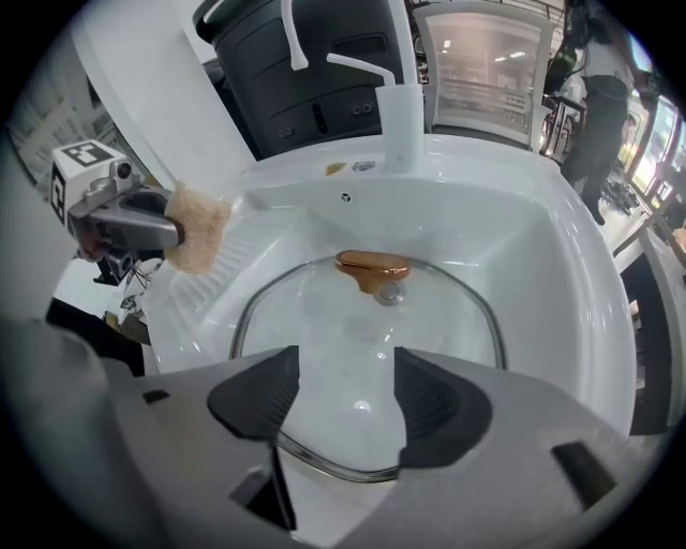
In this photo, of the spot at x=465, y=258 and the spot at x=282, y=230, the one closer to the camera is the spot at x=465, y=258.
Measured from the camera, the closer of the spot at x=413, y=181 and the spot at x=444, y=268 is the spot at x=413, y=181.
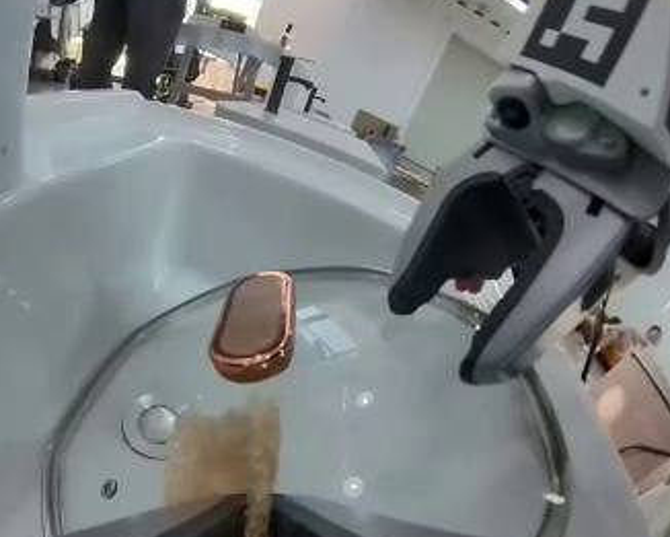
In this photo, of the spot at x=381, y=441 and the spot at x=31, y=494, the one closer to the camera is the spot at x=31, y=494.
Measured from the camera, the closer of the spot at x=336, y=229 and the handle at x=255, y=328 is the handle at x=255, y=328.
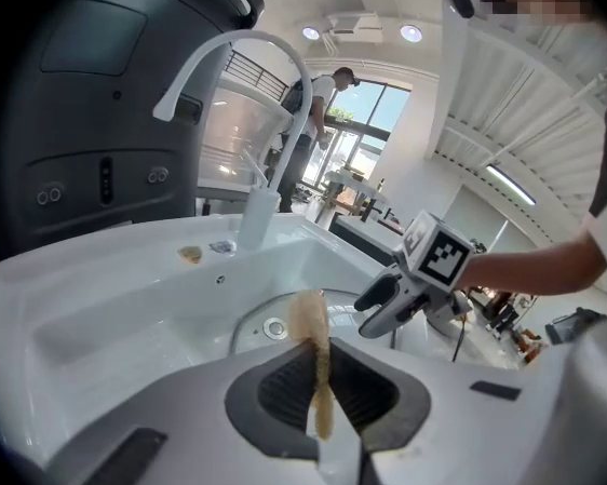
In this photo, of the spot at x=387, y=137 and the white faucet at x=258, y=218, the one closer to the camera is the white faucet at x=258, y=218.
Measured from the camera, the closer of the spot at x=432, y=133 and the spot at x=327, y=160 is the spot at x=432, y=133.
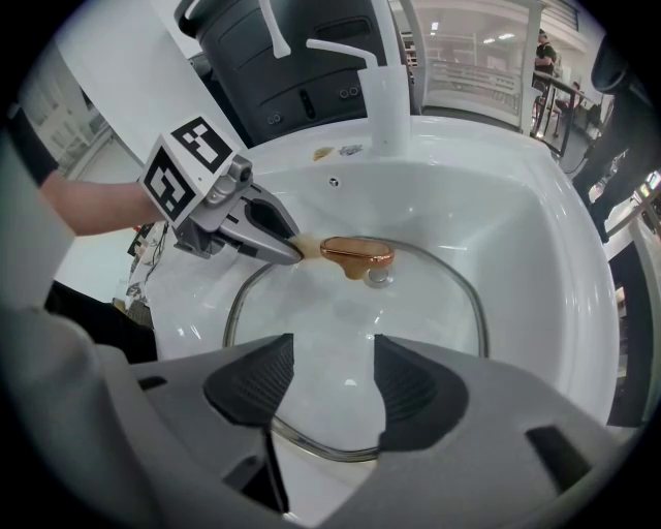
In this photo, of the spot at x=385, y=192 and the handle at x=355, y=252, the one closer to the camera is the handle at x=355, y=252.
